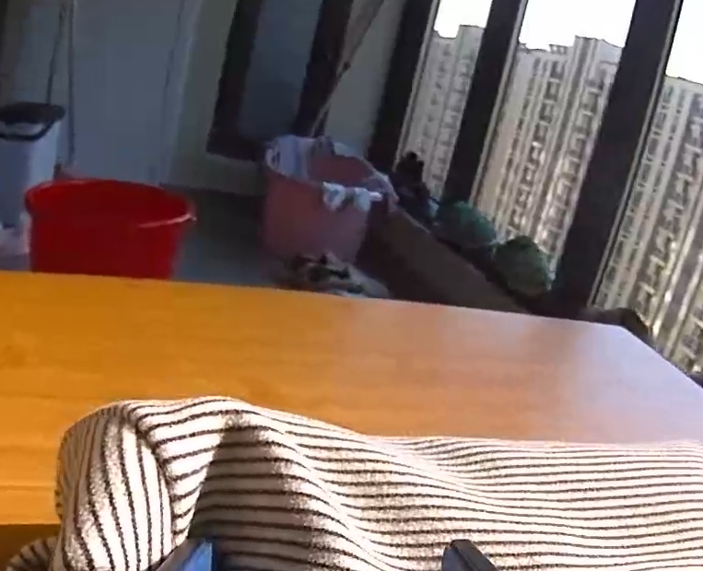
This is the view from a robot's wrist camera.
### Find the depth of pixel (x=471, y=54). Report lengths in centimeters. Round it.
Roughly 234cm.

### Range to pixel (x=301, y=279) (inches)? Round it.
Roughly 76in.

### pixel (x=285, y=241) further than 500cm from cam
No.

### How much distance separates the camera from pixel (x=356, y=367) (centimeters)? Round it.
Roughly 36cm.

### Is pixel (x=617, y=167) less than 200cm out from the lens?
Yes.

